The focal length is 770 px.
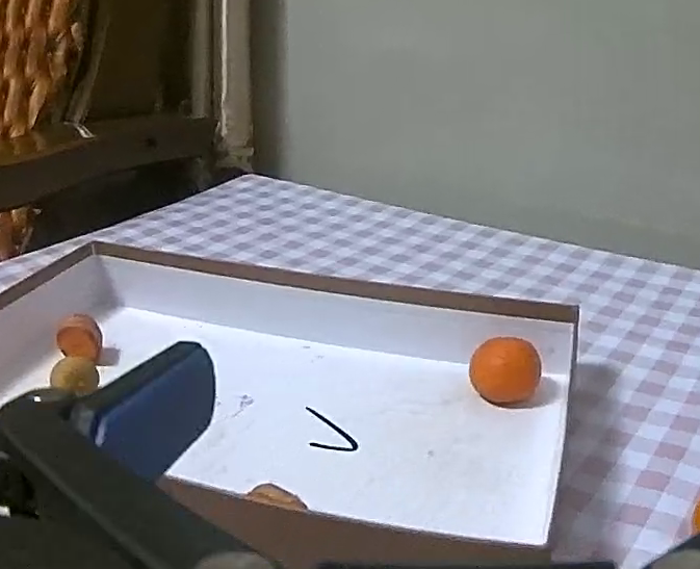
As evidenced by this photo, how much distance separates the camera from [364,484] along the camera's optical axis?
0.358 m

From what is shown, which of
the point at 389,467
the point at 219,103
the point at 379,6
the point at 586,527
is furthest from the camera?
the point at 219,103

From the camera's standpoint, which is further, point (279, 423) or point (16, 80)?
point (16, 80)

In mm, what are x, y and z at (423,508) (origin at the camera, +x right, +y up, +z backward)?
(31, -102, -341)

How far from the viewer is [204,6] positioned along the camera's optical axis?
0.829 m

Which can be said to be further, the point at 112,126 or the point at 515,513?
the point at 112,126

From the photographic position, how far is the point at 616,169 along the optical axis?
650mm

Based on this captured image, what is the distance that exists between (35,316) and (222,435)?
0.517 ft

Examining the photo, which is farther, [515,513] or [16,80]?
[16,80]

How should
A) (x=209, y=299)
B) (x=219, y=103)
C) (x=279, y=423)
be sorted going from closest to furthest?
(x=279, y=423), (x=209, y=299), (x=219, y=103)

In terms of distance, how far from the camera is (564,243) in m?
0.706

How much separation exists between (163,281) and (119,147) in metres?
0.292

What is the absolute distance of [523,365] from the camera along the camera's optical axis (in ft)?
1.333

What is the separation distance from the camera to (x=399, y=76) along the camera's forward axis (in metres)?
0.767

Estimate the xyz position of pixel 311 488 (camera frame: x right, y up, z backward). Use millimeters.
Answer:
(-20, -96, -356)

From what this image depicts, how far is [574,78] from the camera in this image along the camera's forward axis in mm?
649

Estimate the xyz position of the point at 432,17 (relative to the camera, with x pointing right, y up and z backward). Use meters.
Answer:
(0.077, 0.260, -0.722)

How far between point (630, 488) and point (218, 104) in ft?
2.158

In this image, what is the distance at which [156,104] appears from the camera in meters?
0.833

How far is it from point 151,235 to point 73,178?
112mm

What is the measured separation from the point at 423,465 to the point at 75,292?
26.4 centimetres

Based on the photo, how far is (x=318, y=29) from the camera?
81.5cm

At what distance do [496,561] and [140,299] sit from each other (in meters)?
0.338
